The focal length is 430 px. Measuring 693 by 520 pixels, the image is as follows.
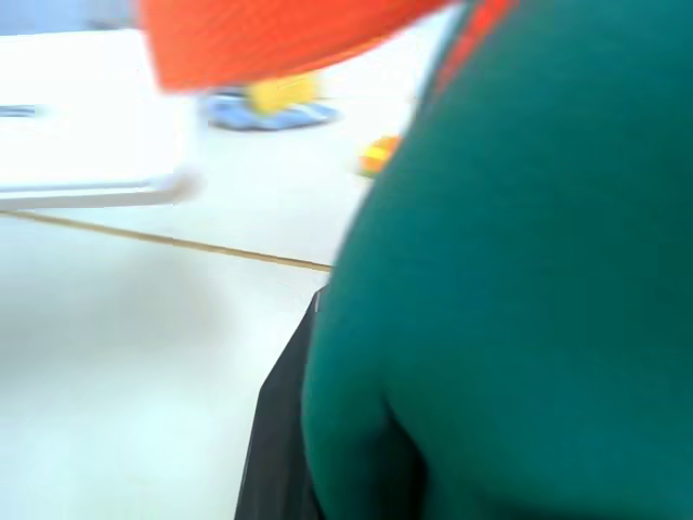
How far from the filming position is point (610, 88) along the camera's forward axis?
47 millimetres

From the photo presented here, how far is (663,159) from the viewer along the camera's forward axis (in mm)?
48

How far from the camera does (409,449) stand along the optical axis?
6.3 cm

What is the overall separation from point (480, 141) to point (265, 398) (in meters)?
0.05

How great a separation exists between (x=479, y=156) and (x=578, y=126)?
0.45 inches

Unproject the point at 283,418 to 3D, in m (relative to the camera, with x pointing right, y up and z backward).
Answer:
(-0.009, -0.024, -0.064)

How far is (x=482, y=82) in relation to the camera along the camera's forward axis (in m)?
0.06

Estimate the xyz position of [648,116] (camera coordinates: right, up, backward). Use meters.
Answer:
(0.034, 0.016, -0.047)

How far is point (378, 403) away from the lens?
0.06 m

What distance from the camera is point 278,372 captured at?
0.07 m

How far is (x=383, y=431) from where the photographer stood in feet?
0.20

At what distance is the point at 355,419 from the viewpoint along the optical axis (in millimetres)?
60

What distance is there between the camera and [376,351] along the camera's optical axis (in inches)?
2.29

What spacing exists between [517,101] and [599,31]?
0.45 inches

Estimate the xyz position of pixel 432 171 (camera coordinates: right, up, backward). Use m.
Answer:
(0.012, 0.012, -0.057)
